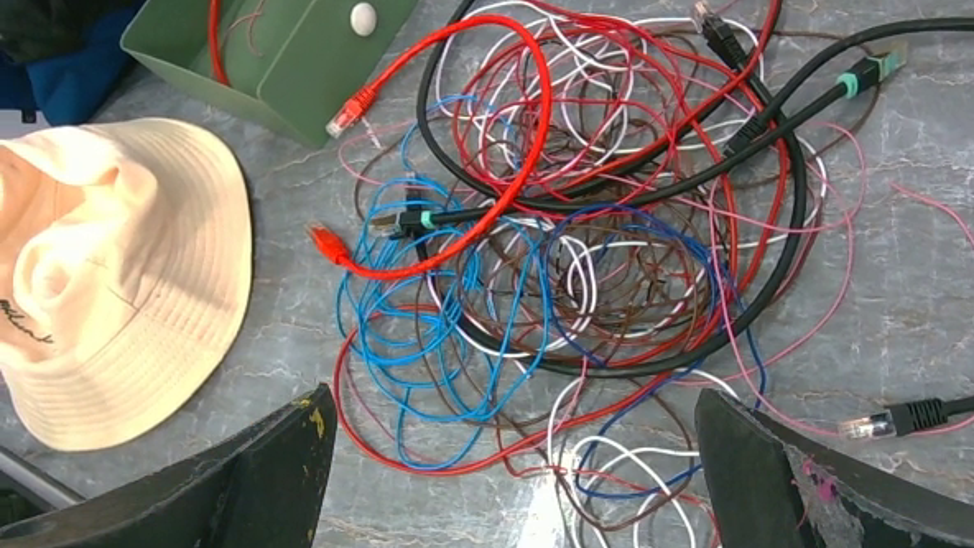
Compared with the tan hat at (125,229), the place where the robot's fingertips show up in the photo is lower.
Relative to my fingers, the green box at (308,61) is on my left.
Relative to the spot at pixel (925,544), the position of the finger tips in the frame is higher.
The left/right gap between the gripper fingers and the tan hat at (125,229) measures 24.9cm left.
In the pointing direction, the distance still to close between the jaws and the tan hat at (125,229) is 22.6cm.
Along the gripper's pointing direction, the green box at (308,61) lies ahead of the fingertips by 33.2cm.
